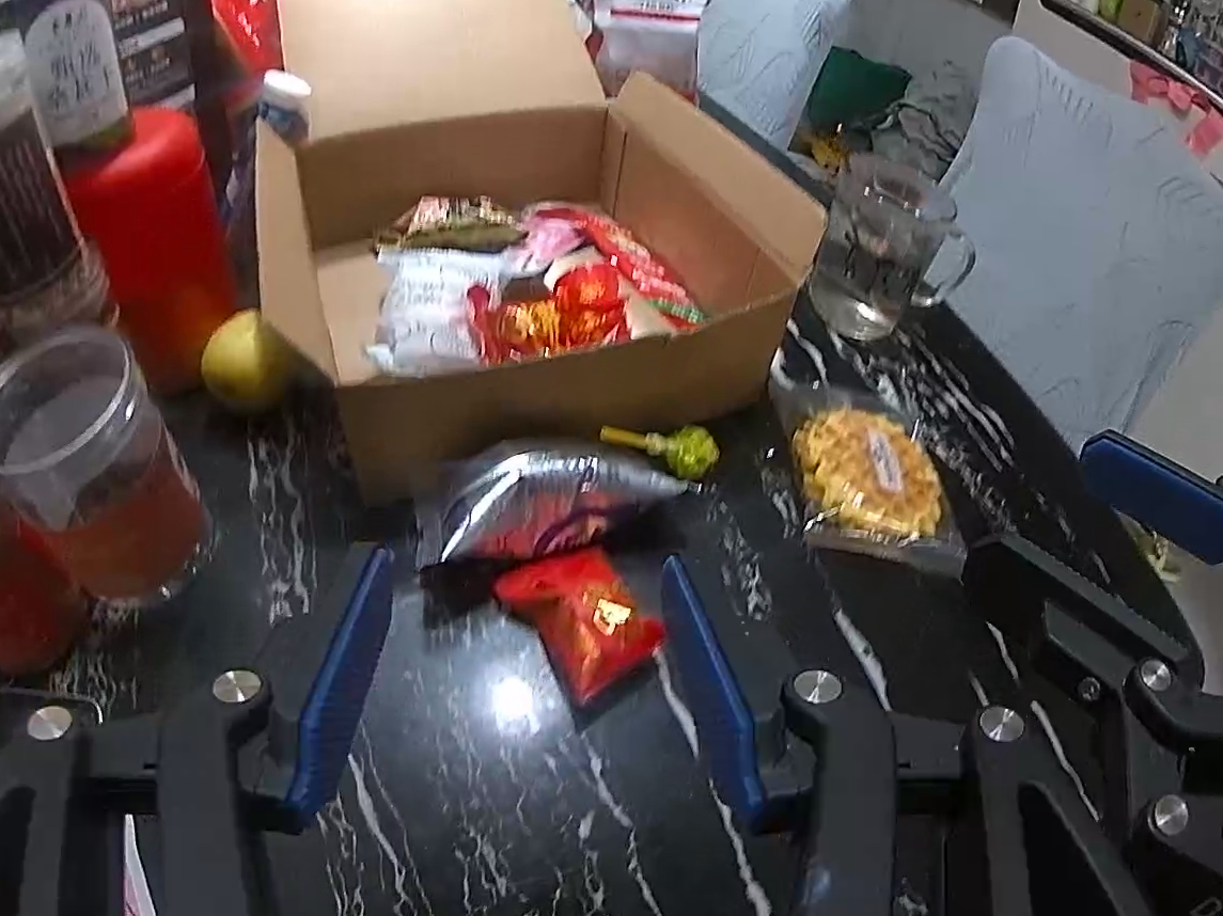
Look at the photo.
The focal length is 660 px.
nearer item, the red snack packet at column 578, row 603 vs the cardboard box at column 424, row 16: red snack packet
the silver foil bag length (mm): 124
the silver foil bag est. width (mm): 50
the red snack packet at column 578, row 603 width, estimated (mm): 41
